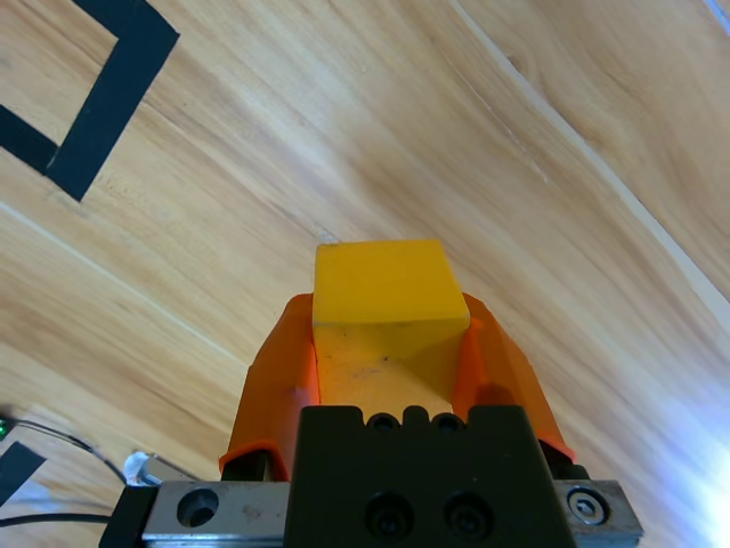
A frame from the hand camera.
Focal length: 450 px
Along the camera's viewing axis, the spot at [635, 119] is 20.1 centimetres out.
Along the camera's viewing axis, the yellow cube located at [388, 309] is 12.2 centimetres out.
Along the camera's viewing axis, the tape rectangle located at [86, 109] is 20.8 centimetres out.
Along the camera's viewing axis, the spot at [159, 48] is 19.5 centimetres out.
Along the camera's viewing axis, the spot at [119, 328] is 26.7 centimetres out.
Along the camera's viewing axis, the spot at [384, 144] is 21.1 centimetres out.
